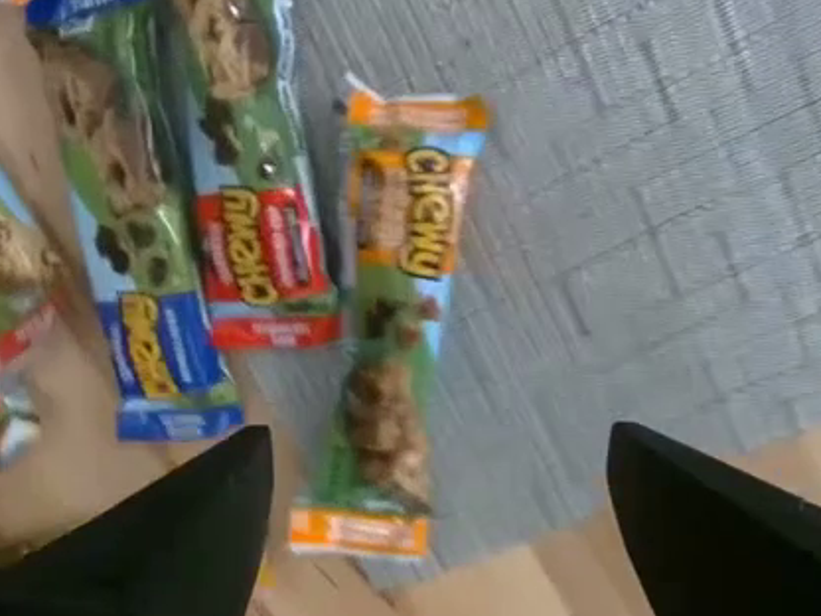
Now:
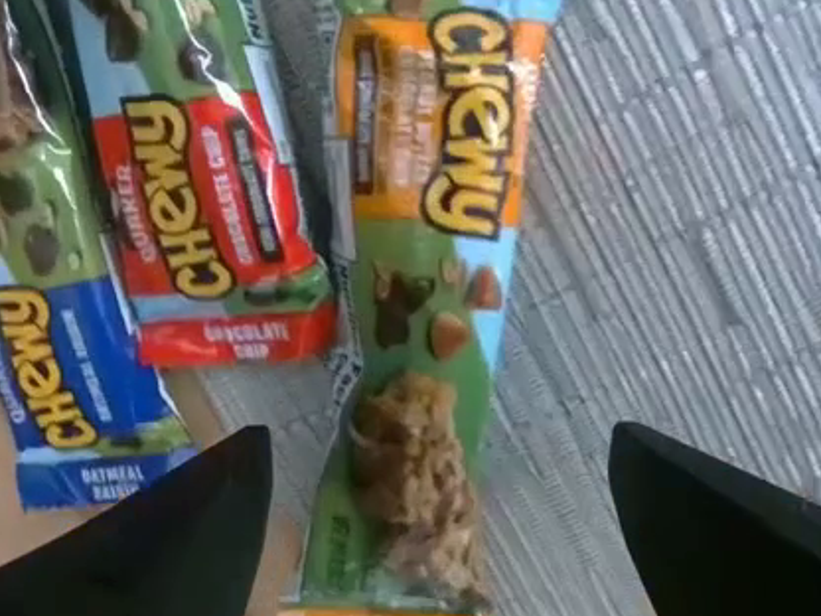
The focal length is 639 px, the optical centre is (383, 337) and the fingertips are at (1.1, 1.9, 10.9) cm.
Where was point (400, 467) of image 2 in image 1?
[376, 414]
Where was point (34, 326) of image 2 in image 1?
[146, 318]
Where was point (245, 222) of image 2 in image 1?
[289, 261]
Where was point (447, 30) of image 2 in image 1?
[414, 160]
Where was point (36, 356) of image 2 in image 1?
[144, 337]
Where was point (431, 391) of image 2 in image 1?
[396, 369]
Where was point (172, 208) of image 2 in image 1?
[245, 251]
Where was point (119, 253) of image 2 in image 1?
[204, 276]
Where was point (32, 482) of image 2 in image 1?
[127, 424]
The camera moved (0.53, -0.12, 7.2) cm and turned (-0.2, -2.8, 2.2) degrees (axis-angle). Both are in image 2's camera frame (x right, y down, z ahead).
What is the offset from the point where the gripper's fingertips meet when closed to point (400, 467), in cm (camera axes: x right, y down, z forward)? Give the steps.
In image 1: (376, 414)
Lens distortion: small
Corrected for the turn = (376, 414) rotated by (0.2, 2.8, -2.2) degrees = (410, 411)
Parallax in y = 411 - 467 = -56 px
Pixels from centre = 411 - 337 = 74 px
Depth = (focal length * move down - pixels from centre * move ahead) / parallax = (639 * (-0.12) - 74 * 7.2) / (-56) = (-76.68 - 532.8) / (-56) = -609.48 / (-56) = 10.9 cm
Right of the camera = (x - centre x) * depth / focal length = (400 - 383) * 10.9 / 639 = 0.3 cm
Down from the camera = (y - centre y) * depth / focal length = (467 - 337) * 10.9 / 639 = 2.2 cm
Offset = (right, down, depth) - fingertips = (0.3, 2.2, 10.9) - (1.1, 1.9, 10.9) = (-0.8, 0.3, 0.0) cm
Between the fingers? yes
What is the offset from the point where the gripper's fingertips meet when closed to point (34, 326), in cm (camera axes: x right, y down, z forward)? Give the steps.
In image 1: (146, 318)
Lens distortion: small
Corrected for the turn = (146, 318) rotated by (0.2, 2.8, -2.2) degrees = (180, 324)
Parallax in x = 180 - 34 = 146 px
Pixels from centre = 180 - 383 = -203 px
Depth = (focal length * move right - pixels from centre * move ahead) / parallax = (639 * 0.53 - (-203) * 7.2) / 146 = (338.67 - (-1461.6)) / 146 = 1800.27 / 146 = 12.3 cm
Right of the camera = (x - centre x) * depth / focal length = (34 - 383) * 12.3 / 639 = -6.7 cm
Down from the camera = (y - centre y) * depth / focal length = (326 - 337) * 12.3 / 639 = -0.2 cm
Offset = (right, down, depth) - fingertips = (-6.7, -0.2, 12.3) - (1.1, 1.9, 10.9) = (-7.8, -2.1, 1.4) cm
Between the fingers? no
